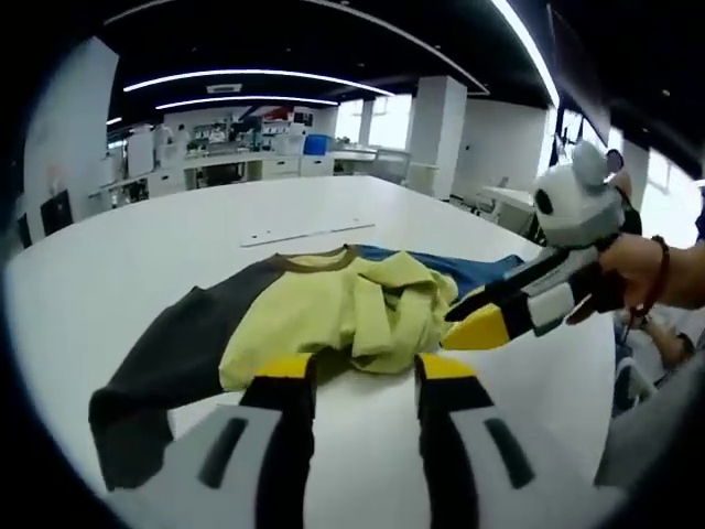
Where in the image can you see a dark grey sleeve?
(165, 364)

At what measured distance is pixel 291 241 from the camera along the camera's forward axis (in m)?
0.403

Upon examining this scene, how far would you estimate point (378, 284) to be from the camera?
23.5 centimetres

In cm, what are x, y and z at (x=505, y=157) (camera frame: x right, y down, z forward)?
(287.2, -210.7, 371.8)

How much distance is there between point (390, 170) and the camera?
2638 mm

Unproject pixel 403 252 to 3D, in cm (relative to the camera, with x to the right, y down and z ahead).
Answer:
(4.9, -1.1, 27.1)

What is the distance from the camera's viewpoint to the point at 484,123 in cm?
382.6

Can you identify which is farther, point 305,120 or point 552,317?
point 305,120

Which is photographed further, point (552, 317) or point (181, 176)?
point (181, 176)

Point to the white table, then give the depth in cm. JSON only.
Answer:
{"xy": [165, 243], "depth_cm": 34.4}

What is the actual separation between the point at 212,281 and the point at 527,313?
34.6 cm

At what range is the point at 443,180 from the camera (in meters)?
4.127

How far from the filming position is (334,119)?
6.013m

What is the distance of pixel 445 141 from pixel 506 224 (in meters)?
2.433

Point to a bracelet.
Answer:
[661, 269]

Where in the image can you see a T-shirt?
(331, 309)

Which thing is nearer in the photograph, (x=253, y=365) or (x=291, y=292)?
(x=253, y=365)

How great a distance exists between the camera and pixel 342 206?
0.623 m

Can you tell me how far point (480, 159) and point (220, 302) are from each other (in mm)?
5223

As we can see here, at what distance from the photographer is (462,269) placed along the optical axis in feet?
1.227

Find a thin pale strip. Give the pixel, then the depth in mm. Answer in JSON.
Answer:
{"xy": [297, 234], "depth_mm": 434}

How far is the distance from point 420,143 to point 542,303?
15.055ft
